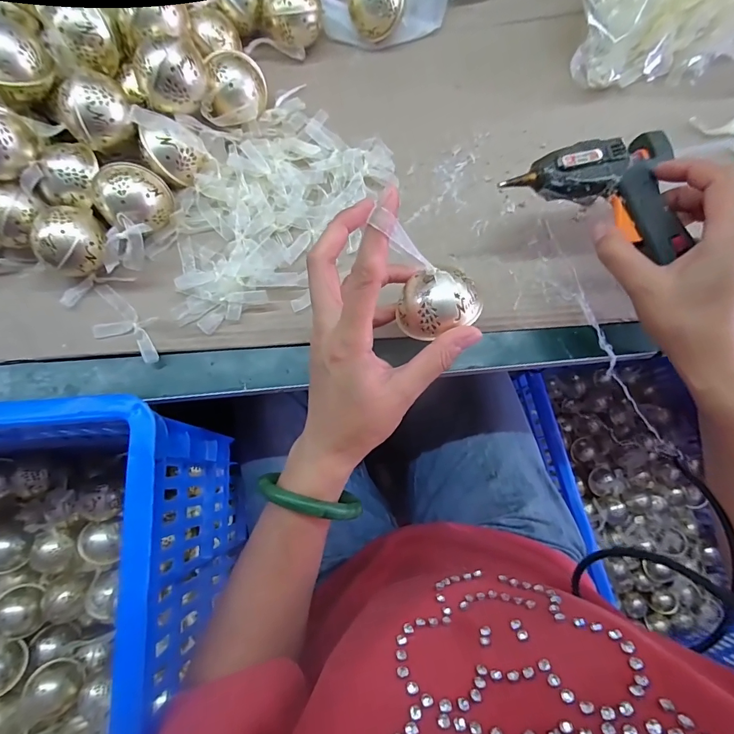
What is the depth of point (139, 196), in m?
0.33
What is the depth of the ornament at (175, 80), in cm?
33.4
